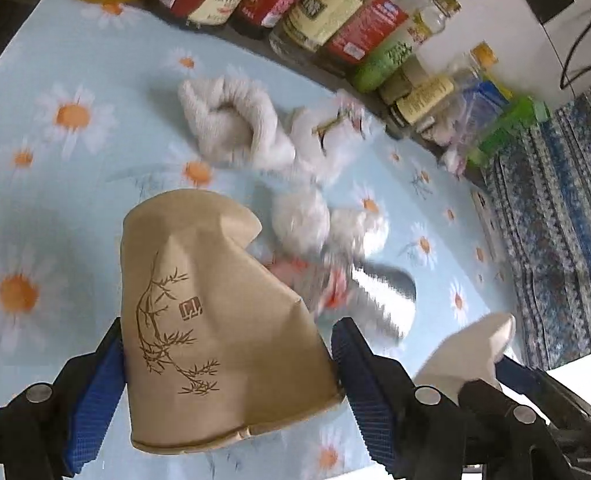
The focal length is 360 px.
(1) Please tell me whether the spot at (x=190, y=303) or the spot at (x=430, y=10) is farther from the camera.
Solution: the spot at (x=430, y=10)
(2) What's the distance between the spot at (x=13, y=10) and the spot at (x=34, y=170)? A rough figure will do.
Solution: 19 centimeters
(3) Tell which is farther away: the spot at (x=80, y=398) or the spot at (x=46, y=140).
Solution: the spot at (x=46, y=140)
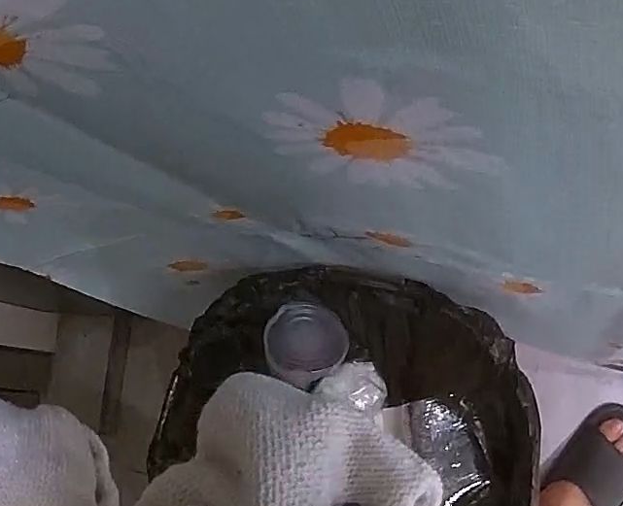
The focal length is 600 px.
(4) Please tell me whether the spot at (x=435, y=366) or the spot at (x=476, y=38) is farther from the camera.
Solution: the spot at (x=435, y=366)
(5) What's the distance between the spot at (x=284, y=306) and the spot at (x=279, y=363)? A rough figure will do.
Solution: 4 centimeters
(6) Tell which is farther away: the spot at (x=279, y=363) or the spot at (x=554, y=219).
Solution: the spot at (x=279, y=363)
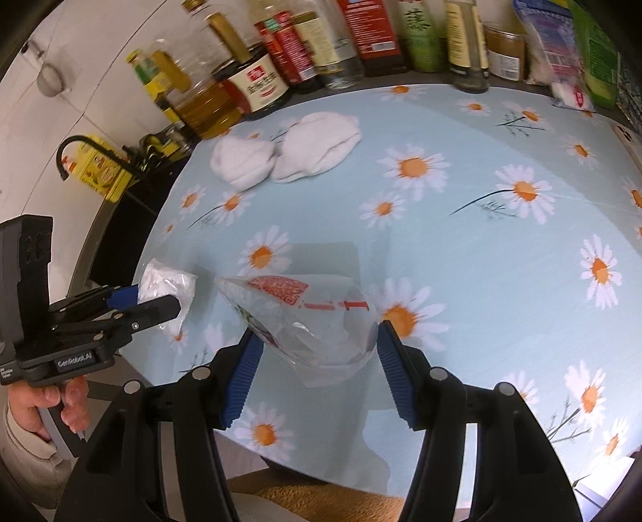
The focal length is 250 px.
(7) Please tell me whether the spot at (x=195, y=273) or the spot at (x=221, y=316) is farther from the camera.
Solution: the spot at (x=195, y=273)
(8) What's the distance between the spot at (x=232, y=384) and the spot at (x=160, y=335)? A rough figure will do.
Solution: 24 centimeters
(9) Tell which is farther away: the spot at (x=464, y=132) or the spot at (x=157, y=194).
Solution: the spot at (x=157, y=194)
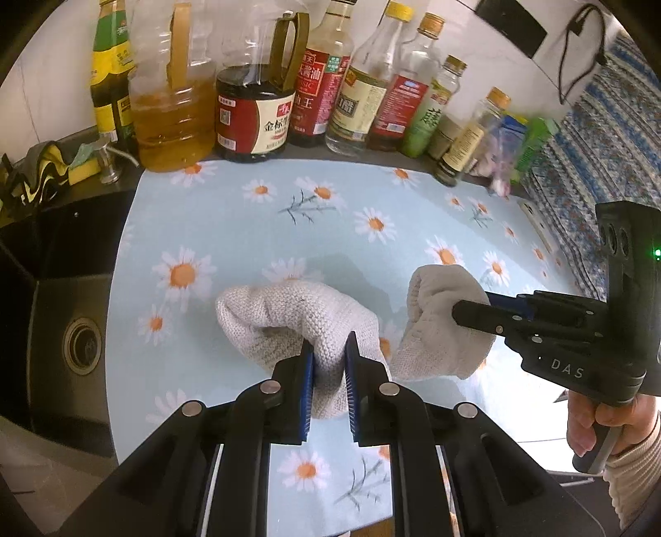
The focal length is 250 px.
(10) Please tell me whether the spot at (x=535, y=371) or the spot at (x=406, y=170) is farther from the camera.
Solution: the spot at (x=406, y=170)
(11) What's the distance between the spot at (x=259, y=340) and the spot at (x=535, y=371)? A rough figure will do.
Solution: 14 centimeters
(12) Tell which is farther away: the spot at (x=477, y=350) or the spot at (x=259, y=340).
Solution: the spot at (x=477, y=350)
